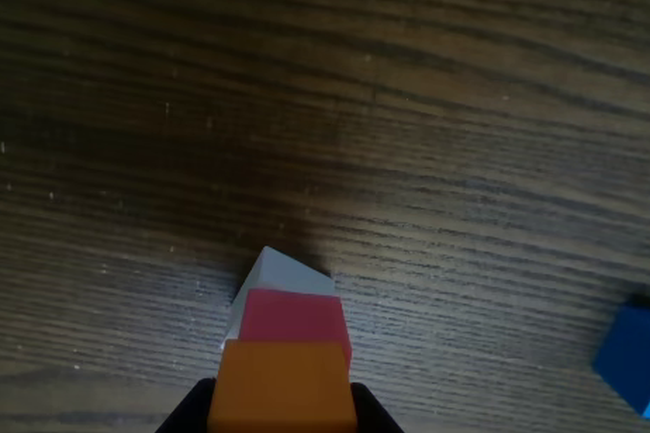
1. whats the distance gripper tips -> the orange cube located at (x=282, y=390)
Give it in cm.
Around 1.3 centimetres, I'd say.
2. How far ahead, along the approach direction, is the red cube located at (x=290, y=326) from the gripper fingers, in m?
Roughly 0.022 metres.
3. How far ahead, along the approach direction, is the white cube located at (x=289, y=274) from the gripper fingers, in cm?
5.1 centimetres in the pointing direction.
